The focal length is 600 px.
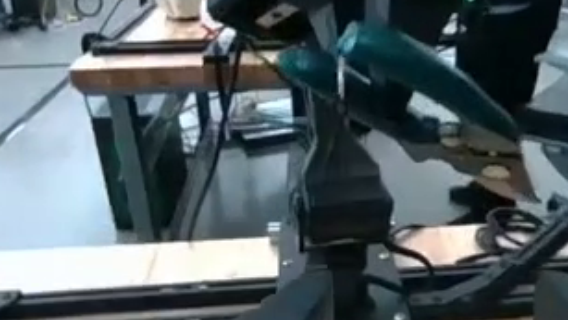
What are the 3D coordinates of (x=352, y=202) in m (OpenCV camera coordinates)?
(0.061, 0.037, 0.518)

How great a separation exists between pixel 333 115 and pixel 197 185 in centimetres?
194.7

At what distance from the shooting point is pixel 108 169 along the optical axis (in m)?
2.433

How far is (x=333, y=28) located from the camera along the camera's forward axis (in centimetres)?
26.0

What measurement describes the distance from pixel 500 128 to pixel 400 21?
0.059 meters

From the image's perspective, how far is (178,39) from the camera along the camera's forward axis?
1.801 m

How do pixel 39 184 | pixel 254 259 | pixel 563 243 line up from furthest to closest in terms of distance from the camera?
1. pixel 39 184
2. pixel 254 259
3. pixel 563 243

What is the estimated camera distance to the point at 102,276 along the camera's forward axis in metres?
0.693

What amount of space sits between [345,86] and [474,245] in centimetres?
51.1

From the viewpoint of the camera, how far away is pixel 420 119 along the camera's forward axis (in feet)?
0.822

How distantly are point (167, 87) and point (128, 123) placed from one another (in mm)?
156

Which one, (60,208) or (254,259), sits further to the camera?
(60,208)

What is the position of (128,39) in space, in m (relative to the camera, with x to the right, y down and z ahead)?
(-0.435, -0.342, 1.848)

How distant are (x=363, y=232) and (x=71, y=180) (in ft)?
8.979

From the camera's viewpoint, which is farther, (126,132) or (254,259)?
(126,132)

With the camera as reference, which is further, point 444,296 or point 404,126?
point 444,296

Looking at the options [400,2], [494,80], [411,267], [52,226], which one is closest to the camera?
[400,2]

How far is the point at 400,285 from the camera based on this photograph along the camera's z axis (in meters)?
0.580

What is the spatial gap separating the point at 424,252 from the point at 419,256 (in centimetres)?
8.9

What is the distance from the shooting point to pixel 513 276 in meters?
0.553

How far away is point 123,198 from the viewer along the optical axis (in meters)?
2.512

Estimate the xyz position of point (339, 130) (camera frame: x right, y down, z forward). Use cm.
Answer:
(5.0, -2.5, 52.6)

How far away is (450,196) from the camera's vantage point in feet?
7.948
